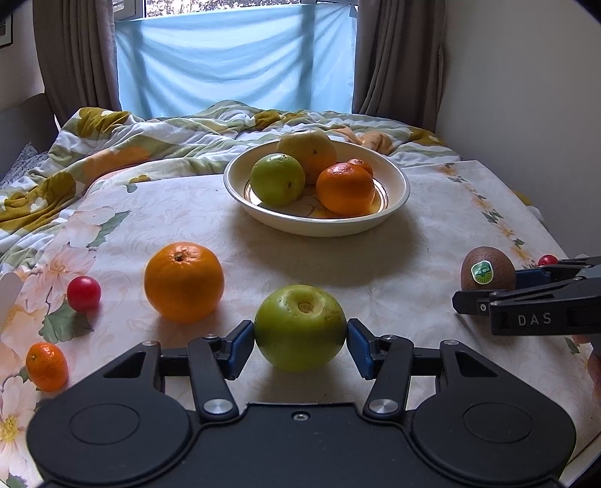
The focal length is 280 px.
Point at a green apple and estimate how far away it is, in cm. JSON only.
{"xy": [299, 322], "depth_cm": 12.6}
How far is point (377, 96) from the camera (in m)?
1.156
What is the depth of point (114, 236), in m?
0.244
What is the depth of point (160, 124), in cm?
73.4
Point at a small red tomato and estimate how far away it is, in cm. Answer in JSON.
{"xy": [84, 288], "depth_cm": 17.0}
